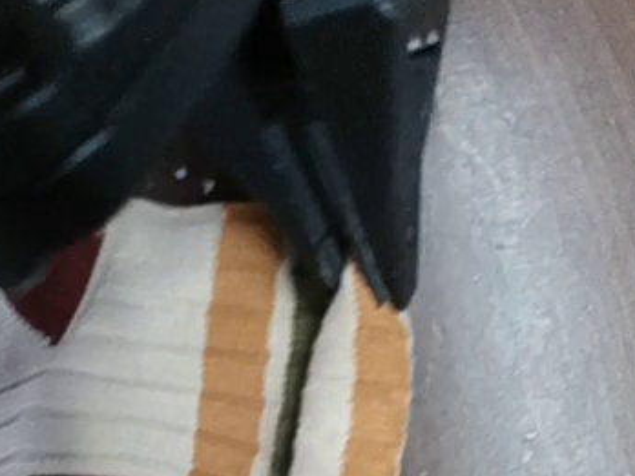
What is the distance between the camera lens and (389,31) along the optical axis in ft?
0.319

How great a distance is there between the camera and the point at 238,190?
171 millimetres

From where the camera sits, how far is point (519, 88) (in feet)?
0.588

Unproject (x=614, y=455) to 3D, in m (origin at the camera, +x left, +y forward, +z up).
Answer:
(-0.085, 0.152, -0.059)

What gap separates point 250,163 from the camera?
125 millimetres

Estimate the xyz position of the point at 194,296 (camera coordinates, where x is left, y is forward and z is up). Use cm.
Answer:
(3.2, 15.8, -1.5)

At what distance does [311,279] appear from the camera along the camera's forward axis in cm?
15.6

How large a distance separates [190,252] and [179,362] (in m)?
0.029

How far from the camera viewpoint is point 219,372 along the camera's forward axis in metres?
0.154

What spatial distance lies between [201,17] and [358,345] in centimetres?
9.4

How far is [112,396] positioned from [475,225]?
11.1 centimetres

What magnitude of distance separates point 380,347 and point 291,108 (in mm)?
56

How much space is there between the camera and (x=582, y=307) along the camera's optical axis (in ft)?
0.534

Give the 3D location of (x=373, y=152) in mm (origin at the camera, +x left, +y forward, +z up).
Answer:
(-10, 115, 16)

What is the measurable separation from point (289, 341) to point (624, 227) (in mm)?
105

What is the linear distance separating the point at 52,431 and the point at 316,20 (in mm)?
127

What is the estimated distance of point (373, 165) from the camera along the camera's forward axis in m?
0.117

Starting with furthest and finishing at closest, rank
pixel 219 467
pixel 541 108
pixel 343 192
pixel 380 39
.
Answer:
pixel 541 108 > pixel 219 467 > pixel 343 192 > pixel 380 39

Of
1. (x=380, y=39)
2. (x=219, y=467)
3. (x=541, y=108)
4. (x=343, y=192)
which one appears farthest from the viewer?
(x=541, y=108)

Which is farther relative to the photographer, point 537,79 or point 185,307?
point 537,79

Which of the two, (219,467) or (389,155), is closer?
(389,155)

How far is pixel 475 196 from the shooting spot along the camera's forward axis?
0.171m
